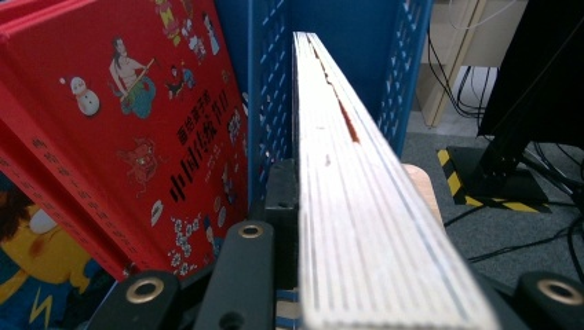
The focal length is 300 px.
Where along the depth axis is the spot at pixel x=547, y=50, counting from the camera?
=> approximately 91.6 centimetres
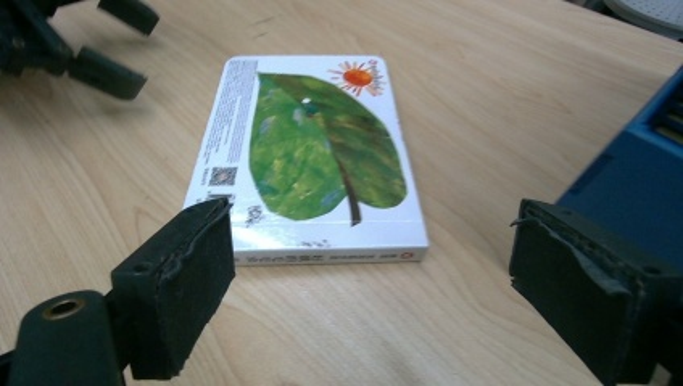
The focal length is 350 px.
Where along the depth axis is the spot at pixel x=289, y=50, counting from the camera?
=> approximately 30.8 centimetres
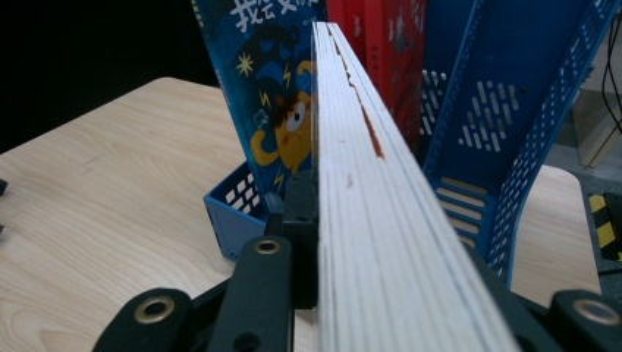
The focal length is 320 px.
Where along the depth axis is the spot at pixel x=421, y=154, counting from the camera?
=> approximately 43.7 centimetres
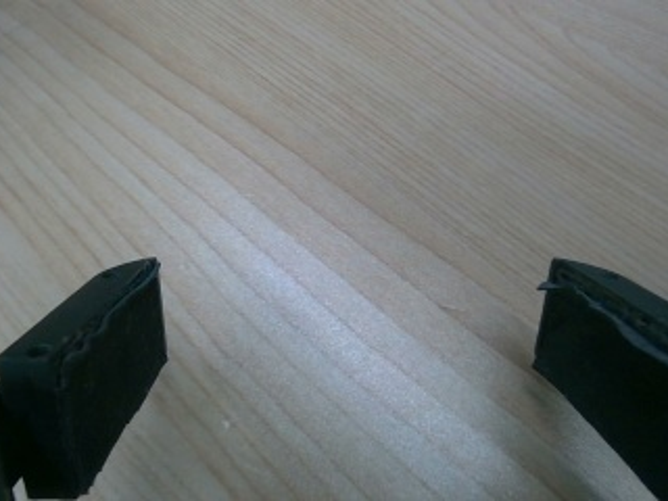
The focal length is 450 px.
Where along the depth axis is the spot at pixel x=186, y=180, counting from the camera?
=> approximately 13.9 centimetres
